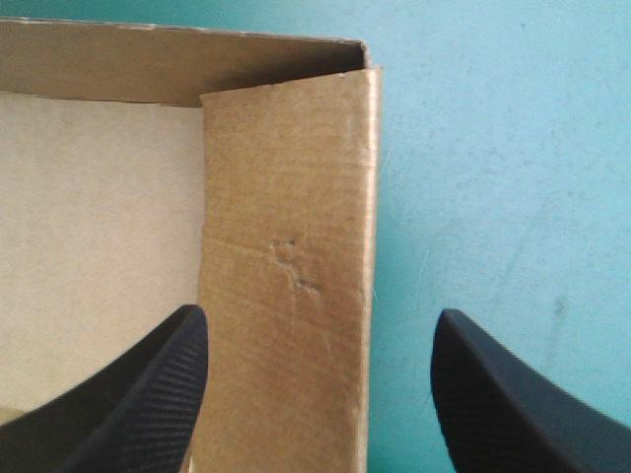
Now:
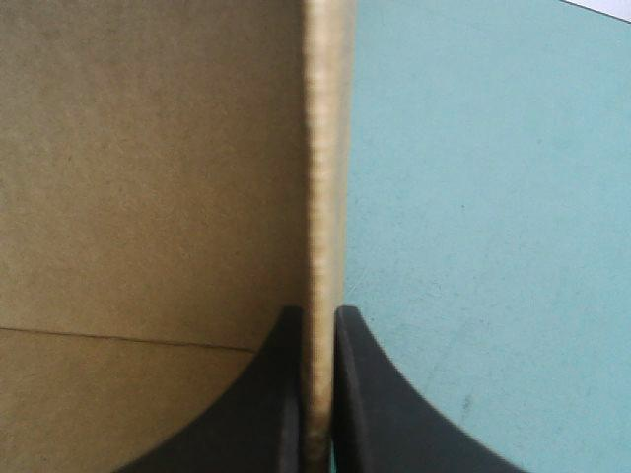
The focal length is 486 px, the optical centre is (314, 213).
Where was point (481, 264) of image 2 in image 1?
[561, 110]
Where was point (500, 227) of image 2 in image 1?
[585, 46]
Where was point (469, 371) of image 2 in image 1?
[558, 264]
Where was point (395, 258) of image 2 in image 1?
[430, 129]
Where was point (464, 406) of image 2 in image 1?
[557, 312]
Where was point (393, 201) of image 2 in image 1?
[415, 44]
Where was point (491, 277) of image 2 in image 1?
[578, 126]
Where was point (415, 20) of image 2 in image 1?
out of view
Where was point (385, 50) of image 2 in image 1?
out of view
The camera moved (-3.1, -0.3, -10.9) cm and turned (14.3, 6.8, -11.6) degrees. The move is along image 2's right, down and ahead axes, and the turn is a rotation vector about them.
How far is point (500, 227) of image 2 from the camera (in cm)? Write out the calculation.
In image 1: (585, 46)
Lens distortion: small
With the camera's turn undone = (585, 46) rotated by (-14.3, -6.8, 11.6) degrees = (519, 224)
Shift in x = 519 - 500 = 19 px
Pixels from centre = 519 - 314 = 205 px
Depth = (focal length * move right - pixels from centre * move ahead) / shift = (486 * (-3.1) - 205 * (-10.9)) / 19 = (-1506.6 - (-2234.5)) / 19 = 727.9 / 19 = 38.3 cm
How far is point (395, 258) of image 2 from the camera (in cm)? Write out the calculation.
In image 1: (430, 129)
Lens distortion: small
With the camera's turn undone = (430, 129) rotated by (-14.3, -6.8, 11.6) degrees = (372, 270)
Shift in x = 372 - 395 = -23 px
Pixels from centre = 372 - 314 = 58 px
Depth = (focal length * move right - pixels from centre * move ahead) / shift = (486 * (-3.1) - 58 * (-10.9)) / (-23) = (-1506.6 - (-632.2)) / (-23) = -874.4 / (-23) = 38.0 cm
